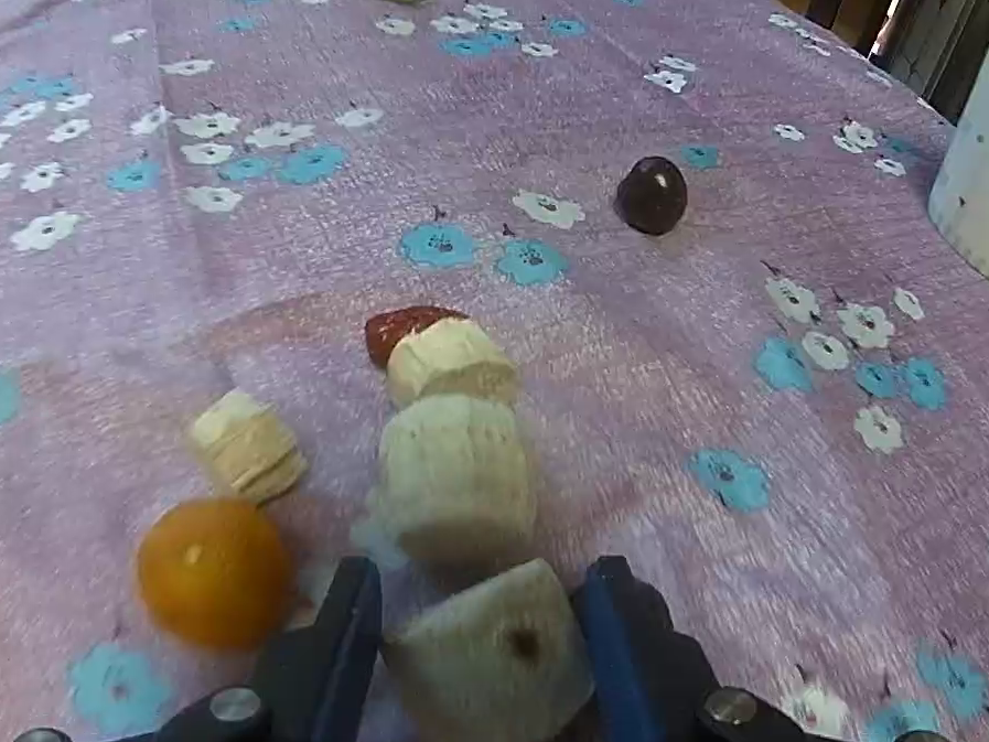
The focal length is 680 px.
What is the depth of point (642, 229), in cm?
23.4
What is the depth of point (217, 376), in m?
0.17
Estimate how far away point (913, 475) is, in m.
0.18
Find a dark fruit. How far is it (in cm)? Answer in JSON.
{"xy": [652, 195], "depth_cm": 22.4}
